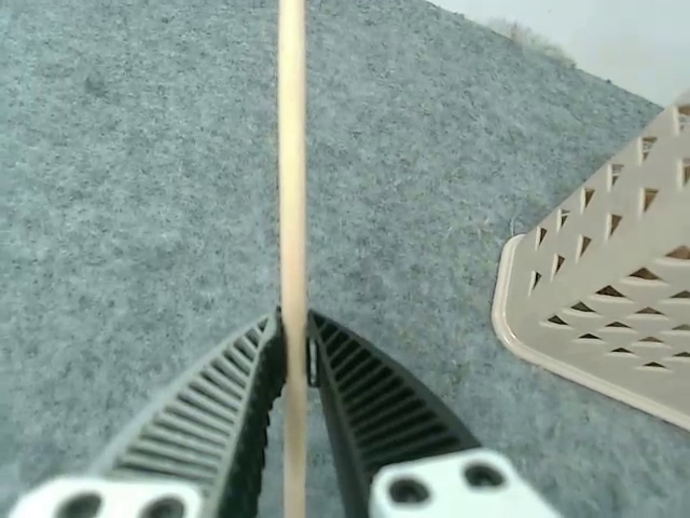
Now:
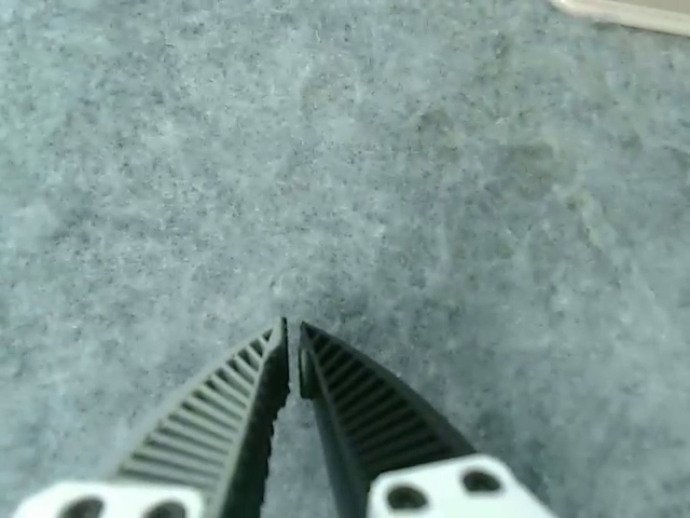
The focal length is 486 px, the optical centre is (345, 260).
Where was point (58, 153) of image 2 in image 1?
[46, 402]
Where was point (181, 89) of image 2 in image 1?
[179, 358]
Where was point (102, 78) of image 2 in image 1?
[110, 333]
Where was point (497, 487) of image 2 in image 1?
on the gripper
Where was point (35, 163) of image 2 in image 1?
[20, 408]
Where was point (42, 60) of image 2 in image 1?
[58, 304]
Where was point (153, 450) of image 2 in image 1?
on the gripper
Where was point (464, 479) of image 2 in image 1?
on the gripper
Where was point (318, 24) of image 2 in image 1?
hidden
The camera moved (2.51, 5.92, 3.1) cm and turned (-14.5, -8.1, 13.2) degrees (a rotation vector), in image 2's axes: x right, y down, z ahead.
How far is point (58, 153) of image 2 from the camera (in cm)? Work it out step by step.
Match in image 1: (46, 402)
Lens distortion: small
With the camera's turn undone = (46, 402) rotated by (14.5, 8.1, -13.2) degrees = (167, 320)
Disparity in y = 320 − 153 = 167 px
Pixels from centre = 320 − 260 = 60 px
Depth = (focal length × move down − pixels from centre × move ahead) / disparity = (486 × 5.92 − 60 × 3.1) / 167 = (2877.12 − 186) / 167 = 2691.12 / 167 = 16.1 cm
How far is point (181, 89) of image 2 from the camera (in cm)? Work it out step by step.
Match in image 1: (179, 358)
Lens distortion: small
With the camera's turn undone = (179, 358) rotated by (14.5, 8.1, -13.2) degrees = (267, 259)
Disparity in y = 259 − 89 = 170 px
Pixels from centre = 259 − 260 = -1 px
Depth = (focal length × move down − pixels from centre × move ahead) / disparity = (486 × 5.92 − (-1) × 3.1) / 170 = (2877.12 − (-3.1)) / 170 = 2880.22 / 170 = 16.9 cm
